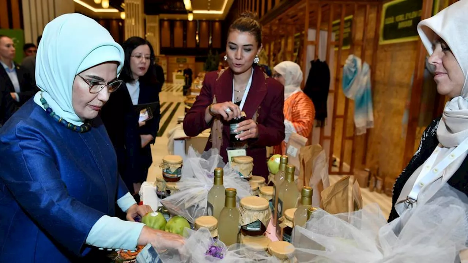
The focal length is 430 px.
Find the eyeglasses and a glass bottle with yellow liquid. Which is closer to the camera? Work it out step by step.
Eyeglasses: pixel (102, 86), depth ~ 125.1 cm
Glass bottle with yellow liquid: pixel (286, 194), depth ~ 143.3 cm
Depths: 125.1 < 143.3
Answer: eyeglasses
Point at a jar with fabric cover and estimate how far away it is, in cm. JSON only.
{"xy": [254, 216], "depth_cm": 127.9}
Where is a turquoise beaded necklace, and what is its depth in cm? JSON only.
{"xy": [62, 121], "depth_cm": 125.4}
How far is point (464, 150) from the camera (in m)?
1.239
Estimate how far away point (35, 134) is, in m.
1.178
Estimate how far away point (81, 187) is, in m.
1.255
